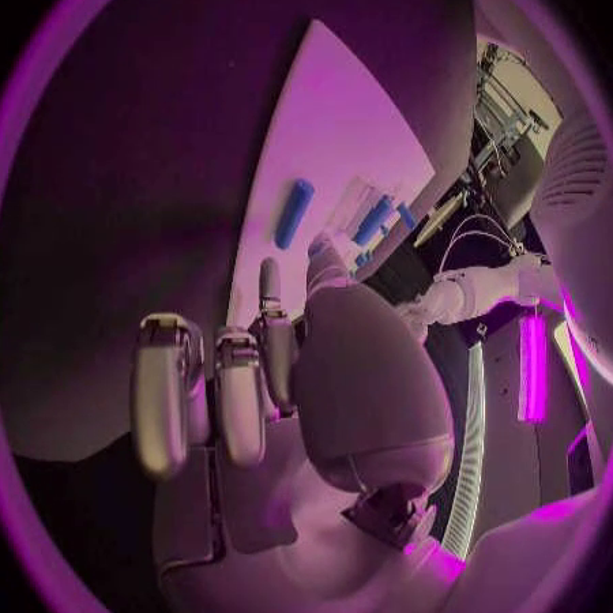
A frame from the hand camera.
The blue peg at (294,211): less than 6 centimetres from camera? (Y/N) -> N
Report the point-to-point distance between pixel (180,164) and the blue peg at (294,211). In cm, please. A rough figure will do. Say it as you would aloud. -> Eight centimetres
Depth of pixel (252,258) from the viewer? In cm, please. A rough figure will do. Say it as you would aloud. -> Sixteen centimetres
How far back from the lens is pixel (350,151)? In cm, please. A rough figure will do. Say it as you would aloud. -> Thirteen centimetres
